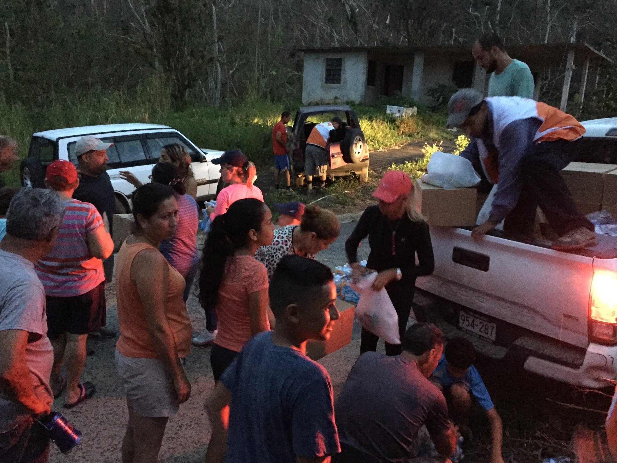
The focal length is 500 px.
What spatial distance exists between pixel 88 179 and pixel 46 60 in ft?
61.2

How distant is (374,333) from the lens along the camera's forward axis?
3.61 meters

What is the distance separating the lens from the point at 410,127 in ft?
66.5

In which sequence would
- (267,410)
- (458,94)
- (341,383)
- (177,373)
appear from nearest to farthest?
(267,410)
(177,373)
(458,94)
(341,383)

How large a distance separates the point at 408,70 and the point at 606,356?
87.2 ft

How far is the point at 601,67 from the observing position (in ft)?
64.5

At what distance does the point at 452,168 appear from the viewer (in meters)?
3.69

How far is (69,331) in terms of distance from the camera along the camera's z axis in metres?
3.51

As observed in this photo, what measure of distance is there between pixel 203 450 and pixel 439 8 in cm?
3475

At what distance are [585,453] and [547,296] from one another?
946mm

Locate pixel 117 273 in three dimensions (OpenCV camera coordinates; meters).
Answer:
(-0.91, 0.20, 2.39)

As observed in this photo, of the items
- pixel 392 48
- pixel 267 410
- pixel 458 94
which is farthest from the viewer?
pixel 392 48

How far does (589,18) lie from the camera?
3343 cm

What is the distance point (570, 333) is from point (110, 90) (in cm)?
2164

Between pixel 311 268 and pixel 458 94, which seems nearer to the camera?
pixel 311 268

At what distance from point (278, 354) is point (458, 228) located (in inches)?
95.2

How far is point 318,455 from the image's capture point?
145cm

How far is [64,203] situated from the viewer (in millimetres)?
3350

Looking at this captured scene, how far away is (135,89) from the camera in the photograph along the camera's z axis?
18.6 metres

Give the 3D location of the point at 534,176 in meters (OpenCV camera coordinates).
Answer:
(1.53, -0.37, 3.38)

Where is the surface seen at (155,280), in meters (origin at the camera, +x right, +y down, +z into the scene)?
(-0.69, 0.22, 2.25)

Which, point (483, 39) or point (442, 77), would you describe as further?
point (442, 77)
